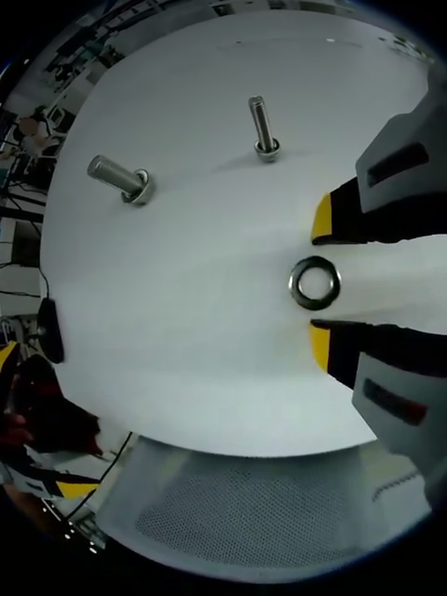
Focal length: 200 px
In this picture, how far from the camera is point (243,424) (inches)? The picture puts point (243,424) at a depth of 5.5 inches.
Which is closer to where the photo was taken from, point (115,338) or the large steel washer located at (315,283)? Looking at point (115,338) and the large steel washer located at (315,283), what sits nearer the lens is the large steel washer located at (315,283).
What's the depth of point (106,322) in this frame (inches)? Point (106,322) has a depth from the camera of 7.2 inches.
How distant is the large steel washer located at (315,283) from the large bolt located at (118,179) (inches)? The large bolt located at (118,179) and the large steel washer located at (315,283) sit about 6.7 inches from each other.
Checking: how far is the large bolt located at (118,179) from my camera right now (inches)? Measured from the camera, the large bolt located at (118,179) is 4.9 inches away.
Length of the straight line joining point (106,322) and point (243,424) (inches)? Between point (106,322) and point (243,424), the distance is 6.7 inches.
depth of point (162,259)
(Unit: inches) The picture puts point (162,259) at a depth of 6.2 inches.
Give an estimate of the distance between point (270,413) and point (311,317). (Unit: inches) The 3D distance between point (270,413) and point (311,317) comes to 3.2 inches.
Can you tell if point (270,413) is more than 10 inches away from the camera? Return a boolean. false
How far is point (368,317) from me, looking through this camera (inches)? Looking through the camera, point (368,317) is about 4.3 inches away.
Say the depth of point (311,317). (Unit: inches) The distance between the lens and point (311,317) is 4.8 inches.
